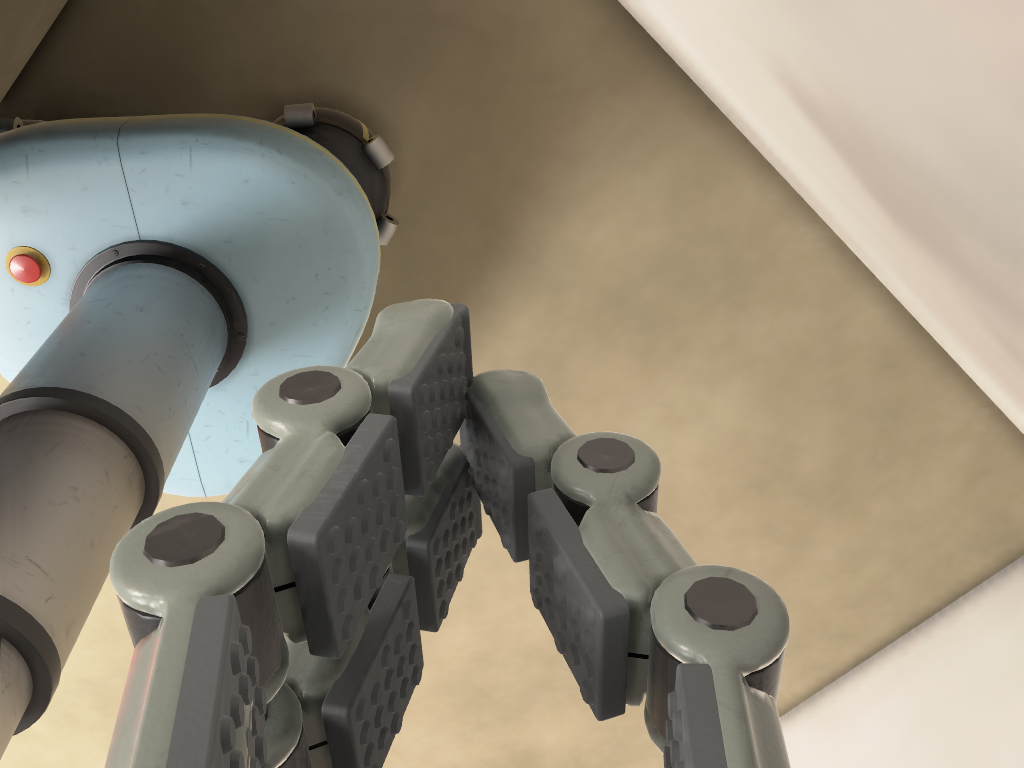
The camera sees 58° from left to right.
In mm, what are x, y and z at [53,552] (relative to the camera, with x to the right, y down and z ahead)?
(-325, 120, 649)

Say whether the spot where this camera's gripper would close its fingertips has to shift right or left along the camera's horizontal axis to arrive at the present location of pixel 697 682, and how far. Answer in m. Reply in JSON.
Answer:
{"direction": "right", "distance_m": 0.025}

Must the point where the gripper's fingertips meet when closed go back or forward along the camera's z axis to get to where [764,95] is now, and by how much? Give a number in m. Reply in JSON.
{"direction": "forward", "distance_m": 0.080}

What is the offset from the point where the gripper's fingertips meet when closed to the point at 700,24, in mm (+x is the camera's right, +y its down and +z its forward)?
(51, -94, 71)

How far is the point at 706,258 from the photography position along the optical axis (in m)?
1.333

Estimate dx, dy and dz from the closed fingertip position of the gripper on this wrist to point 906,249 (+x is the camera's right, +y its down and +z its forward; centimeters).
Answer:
(10.8, -4.4, 9.0)

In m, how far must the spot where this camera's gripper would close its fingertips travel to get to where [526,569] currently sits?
1.507

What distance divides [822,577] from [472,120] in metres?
1.037

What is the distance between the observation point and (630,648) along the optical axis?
0.106m

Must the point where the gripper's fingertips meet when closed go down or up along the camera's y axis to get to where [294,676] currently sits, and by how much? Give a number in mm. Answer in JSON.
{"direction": "down", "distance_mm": 26}

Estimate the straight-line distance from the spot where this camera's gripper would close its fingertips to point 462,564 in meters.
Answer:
0.021

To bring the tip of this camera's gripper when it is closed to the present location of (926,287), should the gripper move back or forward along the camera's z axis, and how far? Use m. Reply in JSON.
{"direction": "forward", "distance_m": 0.162}

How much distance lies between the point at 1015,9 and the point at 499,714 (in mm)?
1889

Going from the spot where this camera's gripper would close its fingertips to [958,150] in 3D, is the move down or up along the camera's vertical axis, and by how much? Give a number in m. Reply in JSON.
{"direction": "up", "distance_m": 0.029}

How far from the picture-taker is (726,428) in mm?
1487

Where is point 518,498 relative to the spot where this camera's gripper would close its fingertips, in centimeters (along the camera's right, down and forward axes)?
(0.8, 0.7, -1.8)

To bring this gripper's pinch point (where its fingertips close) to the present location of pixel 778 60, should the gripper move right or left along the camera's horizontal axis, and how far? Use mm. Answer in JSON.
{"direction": "right", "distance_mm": 46}

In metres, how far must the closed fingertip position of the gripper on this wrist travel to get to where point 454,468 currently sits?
0.005

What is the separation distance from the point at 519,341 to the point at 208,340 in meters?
0.531

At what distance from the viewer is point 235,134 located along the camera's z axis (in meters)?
0.966
